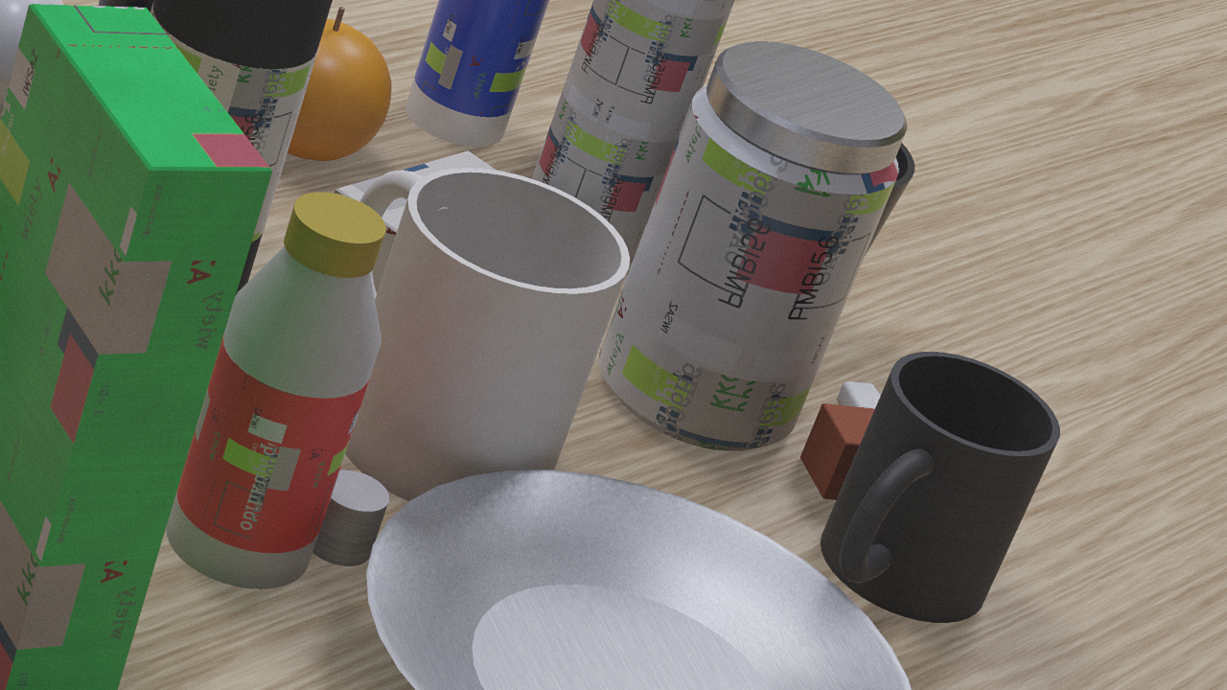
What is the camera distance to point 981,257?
143.4 cm

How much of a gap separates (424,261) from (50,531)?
218 mm

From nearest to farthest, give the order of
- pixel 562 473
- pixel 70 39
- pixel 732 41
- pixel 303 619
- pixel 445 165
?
pixel 70 39 < pixel 303 619 < pixel 562 473 < pixel 445 165 < pixel 732 41

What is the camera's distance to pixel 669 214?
118.6cm

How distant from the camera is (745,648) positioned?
1101 mm

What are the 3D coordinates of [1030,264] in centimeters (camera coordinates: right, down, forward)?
(18.9, -3.6, 144.4)

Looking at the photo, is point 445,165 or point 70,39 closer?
point 70,39

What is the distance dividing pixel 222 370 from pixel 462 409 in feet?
0.358

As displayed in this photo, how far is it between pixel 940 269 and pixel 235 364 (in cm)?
47.8

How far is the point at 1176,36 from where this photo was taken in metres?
1.746

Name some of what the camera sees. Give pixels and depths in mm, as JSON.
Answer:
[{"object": "jar", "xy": [752, 245], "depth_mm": 1166}, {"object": "mug", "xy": [937, 487], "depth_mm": 1133}]

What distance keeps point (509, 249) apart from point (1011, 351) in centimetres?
29.7

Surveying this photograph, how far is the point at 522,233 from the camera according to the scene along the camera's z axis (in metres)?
1.154

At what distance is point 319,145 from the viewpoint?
1.289m

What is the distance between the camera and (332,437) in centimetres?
102.7

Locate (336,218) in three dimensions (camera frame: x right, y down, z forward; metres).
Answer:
(-0.087, -0.040, 1.005)

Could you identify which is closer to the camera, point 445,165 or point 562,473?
point 562,473

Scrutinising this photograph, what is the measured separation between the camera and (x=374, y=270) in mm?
1238
